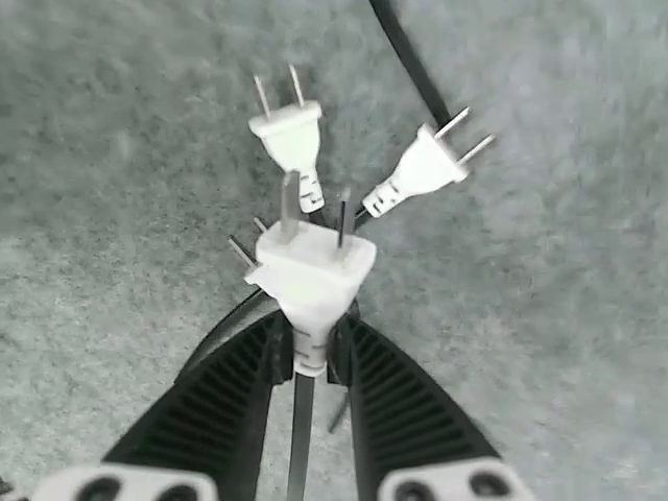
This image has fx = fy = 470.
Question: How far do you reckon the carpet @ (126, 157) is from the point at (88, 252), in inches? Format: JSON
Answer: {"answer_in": 1.8}

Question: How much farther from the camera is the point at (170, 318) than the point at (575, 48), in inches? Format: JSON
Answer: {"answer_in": 1.5}

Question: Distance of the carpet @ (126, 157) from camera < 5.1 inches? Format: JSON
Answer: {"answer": false}

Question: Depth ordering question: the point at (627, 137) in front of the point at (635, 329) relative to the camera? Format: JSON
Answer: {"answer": true}

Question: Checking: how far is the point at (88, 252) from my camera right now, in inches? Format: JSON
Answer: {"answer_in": 7.7}

